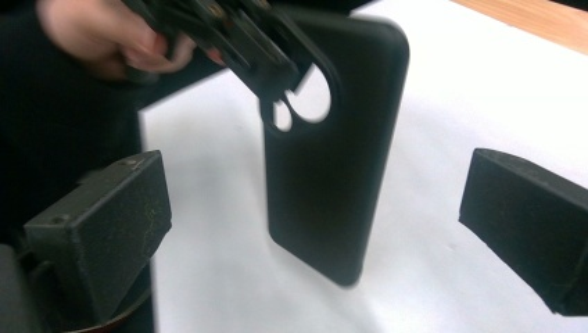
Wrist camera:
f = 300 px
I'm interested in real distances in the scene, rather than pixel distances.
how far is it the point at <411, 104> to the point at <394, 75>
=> Approximately 0.223 m.
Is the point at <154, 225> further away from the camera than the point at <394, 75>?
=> No.
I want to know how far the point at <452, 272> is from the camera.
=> Approximately 0.223 m.
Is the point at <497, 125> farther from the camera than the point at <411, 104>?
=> No.
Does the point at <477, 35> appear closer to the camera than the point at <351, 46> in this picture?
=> No.
